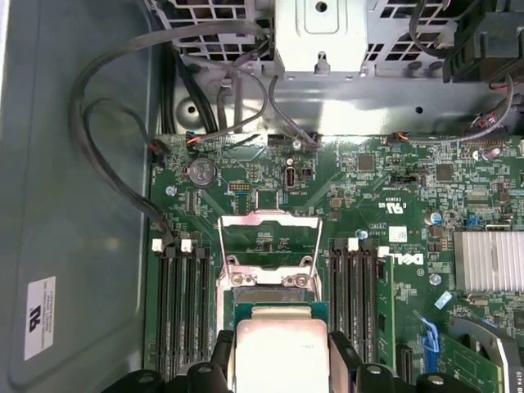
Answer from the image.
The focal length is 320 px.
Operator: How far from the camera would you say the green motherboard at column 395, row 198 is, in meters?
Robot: 0.240 m
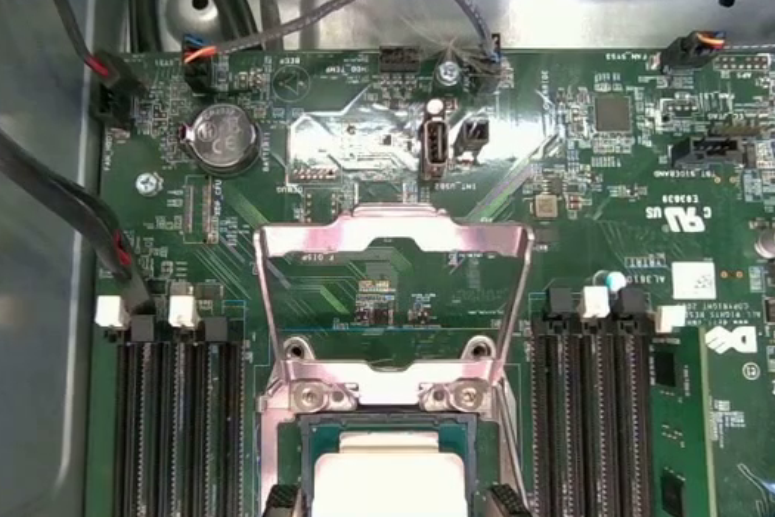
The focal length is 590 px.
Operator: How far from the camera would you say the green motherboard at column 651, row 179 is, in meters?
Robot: 0.182 m
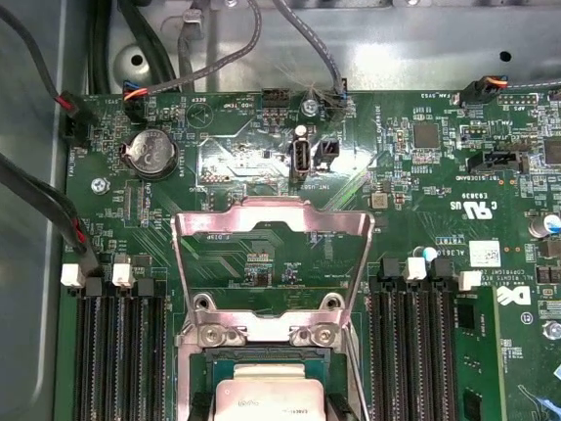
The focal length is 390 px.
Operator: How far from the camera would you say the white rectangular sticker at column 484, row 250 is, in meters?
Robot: 0.167 m
